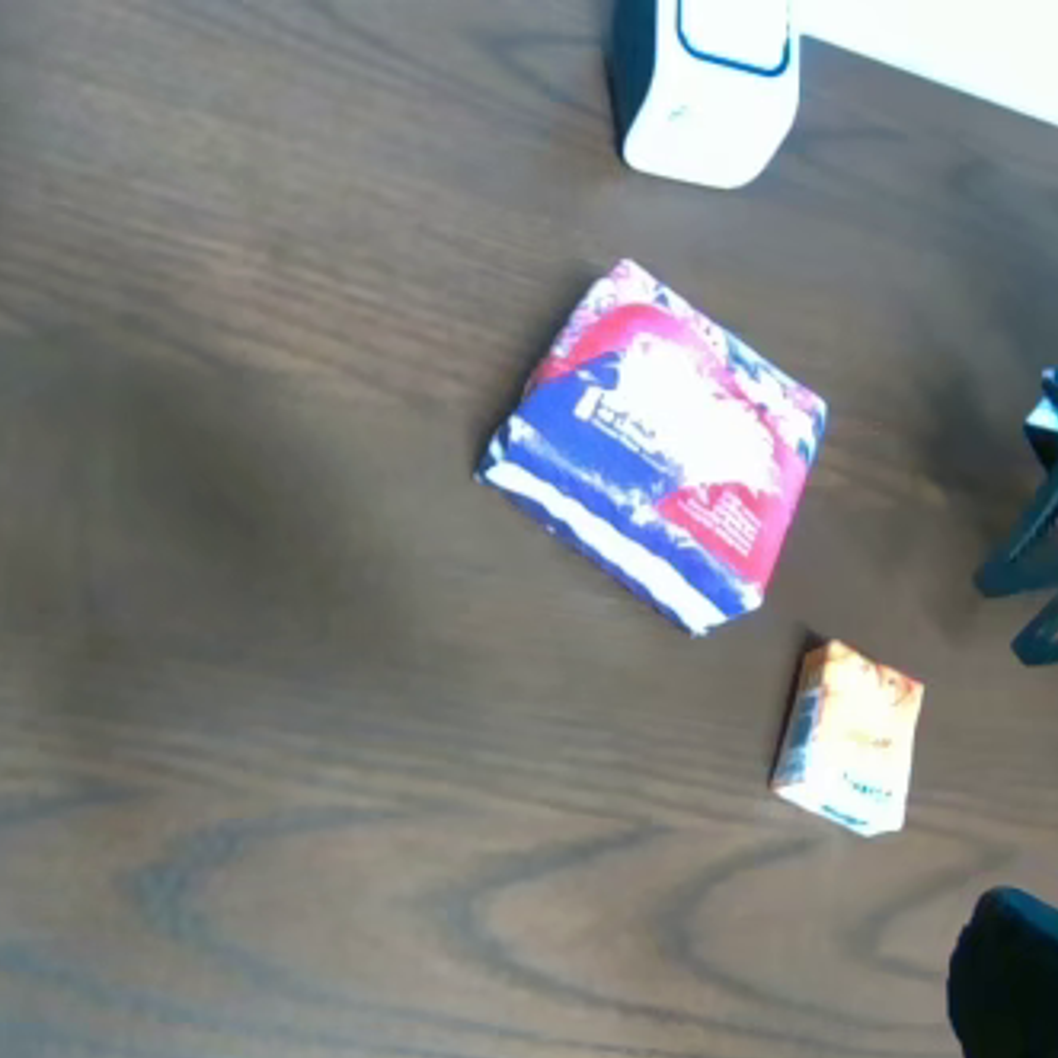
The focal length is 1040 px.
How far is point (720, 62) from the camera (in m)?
0.525
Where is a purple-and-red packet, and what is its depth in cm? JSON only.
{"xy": [656, 436], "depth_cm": 46.4}
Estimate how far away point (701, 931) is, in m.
0.441
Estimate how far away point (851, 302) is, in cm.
61.0
